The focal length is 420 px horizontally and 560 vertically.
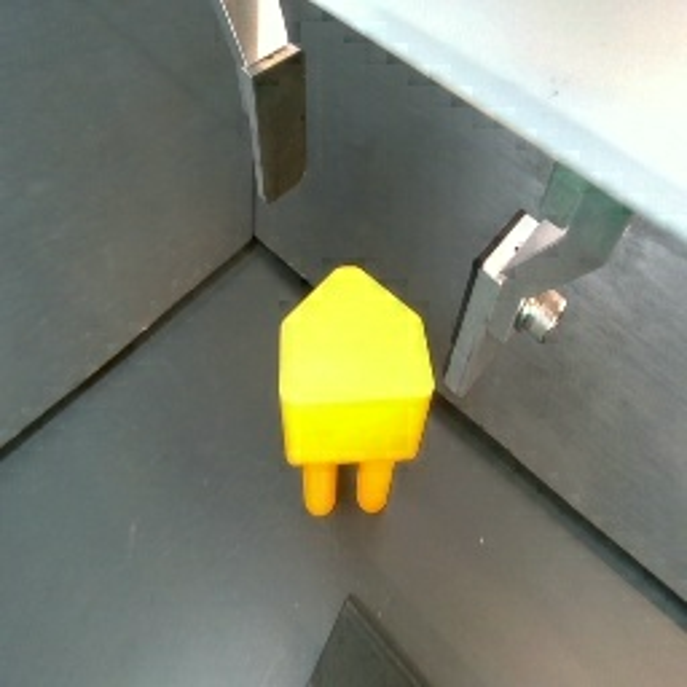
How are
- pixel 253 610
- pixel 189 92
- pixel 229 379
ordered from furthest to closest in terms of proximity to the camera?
1. pixel 189 92
2. pixel 229 379
3. pixel 253 610

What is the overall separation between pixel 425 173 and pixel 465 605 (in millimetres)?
203

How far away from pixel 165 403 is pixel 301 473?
0.333 ft

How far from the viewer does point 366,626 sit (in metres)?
0.186

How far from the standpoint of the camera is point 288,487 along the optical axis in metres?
0.257

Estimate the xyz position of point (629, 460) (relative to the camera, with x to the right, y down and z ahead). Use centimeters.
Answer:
(16.3, 4.7, 23.1)

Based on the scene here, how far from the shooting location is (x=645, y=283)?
0.232m

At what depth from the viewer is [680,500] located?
221mm

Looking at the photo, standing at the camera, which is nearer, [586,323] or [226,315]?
[586,323]

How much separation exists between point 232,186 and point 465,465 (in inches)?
9.54

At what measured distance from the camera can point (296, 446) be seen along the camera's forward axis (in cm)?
18.3

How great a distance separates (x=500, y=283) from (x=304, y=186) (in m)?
0.248

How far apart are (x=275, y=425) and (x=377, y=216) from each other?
133 mm

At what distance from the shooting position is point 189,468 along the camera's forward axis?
26.2 centimetres

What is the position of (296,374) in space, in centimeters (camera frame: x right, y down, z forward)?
(-1.6, 0.8, 17.2)

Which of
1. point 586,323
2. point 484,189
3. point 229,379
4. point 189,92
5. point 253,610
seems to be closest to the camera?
point 253,610

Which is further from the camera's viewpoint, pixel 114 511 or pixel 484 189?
pixel 484 189

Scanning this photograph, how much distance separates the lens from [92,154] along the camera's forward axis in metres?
0.285

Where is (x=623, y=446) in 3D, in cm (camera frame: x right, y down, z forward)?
(16.1, 4.2, 23.3)

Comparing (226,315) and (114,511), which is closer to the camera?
(114,511)

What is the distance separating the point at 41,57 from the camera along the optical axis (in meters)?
0.268

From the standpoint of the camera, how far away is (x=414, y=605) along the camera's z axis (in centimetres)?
22.6

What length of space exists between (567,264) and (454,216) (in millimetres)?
190
